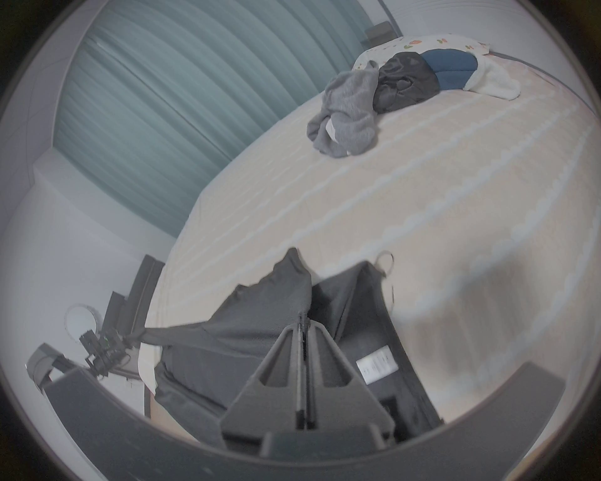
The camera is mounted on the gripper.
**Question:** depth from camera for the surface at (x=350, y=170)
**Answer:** ~0.250 m

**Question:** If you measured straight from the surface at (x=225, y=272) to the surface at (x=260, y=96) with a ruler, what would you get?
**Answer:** ~1.351 m

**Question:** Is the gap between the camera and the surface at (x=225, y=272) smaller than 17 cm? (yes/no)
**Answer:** no

